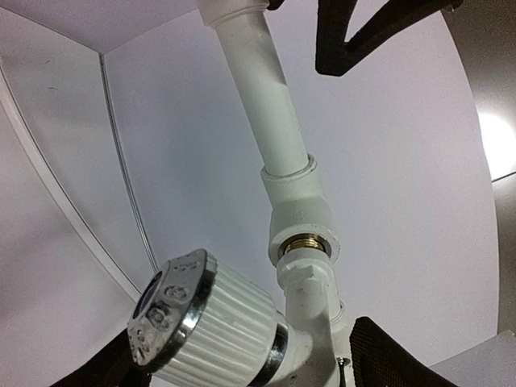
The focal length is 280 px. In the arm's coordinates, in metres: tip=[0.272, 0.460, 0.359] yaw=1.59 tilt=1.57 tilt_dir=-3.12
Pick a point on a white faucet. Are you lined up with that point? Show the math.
White faucet: at (308, 318)
Spot straight below the gripper: (258, 333)
Offset right in the image ≈ 0.005 m
Offset up in the image ≈ 0.005 m
Image right, in the arm's axes = (cos(yaw), sin(yaw)) = (cos(1.59), sin(1.59)) = (-0.019, 1.000)
Image up, in the arm's axes = (-sin(yaw), cos(yaw)) = (-1.000, -0.019)
Move = offset right × image right + offset up × image up = 0.005 × (-0.019, 1.000) + 0.005 × (-1.000, -0.019) = (-0.005, 0.005) m
Target = tip + move = (0.272, 0.460) + (-0.005, 0.005) = (0.267, 0.465) m
Distance to move = √((-0.005)² + 0.005²) = 0.007 m
Lined up (within 0.02 m)? 0.007 < 0.02, so yes
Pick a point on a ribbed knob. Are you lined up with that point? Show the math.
Ribbed knob: at (214, 318)
Spot straight below the gripper: (258, 333)
Offset right in the image ≈ -0.036 m
Offset up in the image ≈ -0.021 m (measured in the arm's xy plane; from this camera angle, the point appears above the landing spot)
Image right, in the arm's axes = (cos(yaw), sin(yaw)) = (cos(1.59), sin(1.59)) = (-0.019, 1.000)
Image up, in the arm's axes = (-sin(yaw), cos(yaw)) = (-1.000, -0.019)
Move = offset right × image right + offset up × image up = -0.036 × (-0.019, 1.000) + (-0.021) × (-1.000, -0.019) = (0.022, -0.036) m
Target = tip + move = (0.272, 0.460) + (0.022, -0.036) = (0.294, 0.424) m
Distance to move = √(0.022² + (-0.036)²) = 0.042 m
Lined up (within 0.02 m)? 0.042 ≥ 0.02, so no
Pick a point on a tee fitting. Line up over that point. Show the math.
Tee fitting: at (300, 211)
Spot straight below the gripper: (258, 333)
Offset right in the image ≈ -0.007 m (measured in the arm's xy plane; from this camera angle, the point appears right of the landing spot)
Offset up in the image ≈ 0.064 m
Image right, in the arm's axes = (cos(yaw), sin(yaw)) = (cos(1.59), sin(1.59)) = (-0.019, 1.000)
Image up, in the arm's axes = (-sin(yaw), cos(yaw)) = (-1.000, -0.019)
Move = offset right × image right + offset up × image up = -0.007 × (-0.019, 1.000) + 0.064 × (-1.000, -0.019) = (-0.064, -0.008) m
Target = tip + move = (0.272, 0.460) + (-0.064, -0.008) = (0.208, 0.452) m
Distance to move = √((-0.064)² + (-0.008)²) = 0.064 m
Lined up already (within 0.02 m)? 0.064 ≥ 0.02, so no
